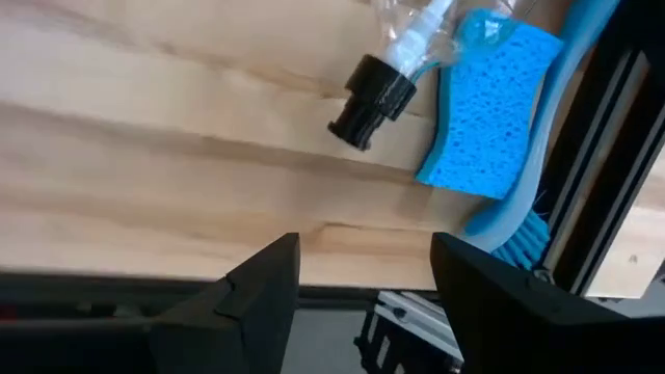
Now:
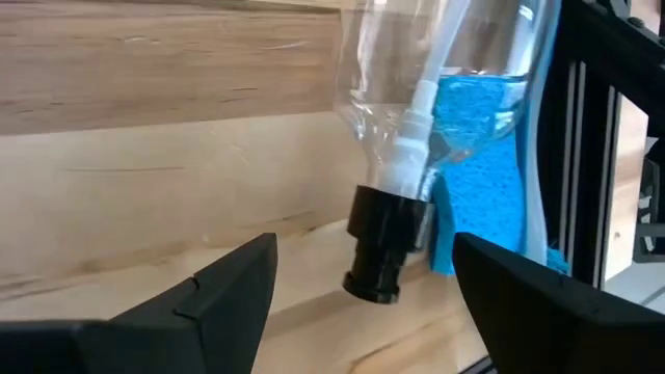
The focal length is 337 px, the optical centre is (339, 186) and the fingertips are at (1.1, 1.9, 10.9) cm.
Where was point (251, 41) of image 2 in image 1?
out of view
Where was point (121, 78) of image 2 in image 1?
out of view
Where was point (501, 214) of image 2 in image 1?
[495, 157]
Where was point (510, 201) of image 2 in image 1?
[510, 151]
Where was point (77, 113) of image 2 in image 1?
out of view
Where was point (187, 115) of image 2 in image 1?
out of view
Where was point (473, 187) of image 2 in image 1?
[474, 118]
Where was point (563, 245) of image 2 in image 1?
[553, 222]
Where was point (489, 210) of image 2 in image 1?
[485, 147]
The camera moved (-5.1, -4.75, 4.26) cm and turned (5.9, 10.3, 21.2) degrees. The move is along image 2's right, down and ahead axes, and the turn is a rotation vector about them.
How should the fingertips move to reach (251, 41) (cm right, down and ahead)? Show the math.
In image 1: out of view, so can't triangulate
Depth by eye ~ 15.4 cm
Right of the camera = (x - centre x) * depth / focal length = (251 - 339) * 15.4 / 337 = -4.0 cm
Down from the camera = (y - centre y) * depth / focal length = (41 - 186) * 15.4 / 337 = -6.6 cm
Offset = (right, down, depth) - fingertips = (-4.0, -6.6, 15.4) - (1.1, 1.9, 10.9) = (-5.1, -8.5, 4.5) cm
Between the fingers? no
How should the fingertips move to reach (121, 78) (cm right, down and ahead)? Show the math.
In image 1: out of view, so can't triangulate
Depth by eye ~ 13.2 cm
Right of the camera ~ -8.7 cm
Down from the camera ~ -4.3 cm
Offset = (right, down, depth) - fingertips = (-8.7, -4.3, 13.2) - (1.1, 1.9, 10.9) = (-9.8, -6.2, 2.3) cm
Between the fingers? no
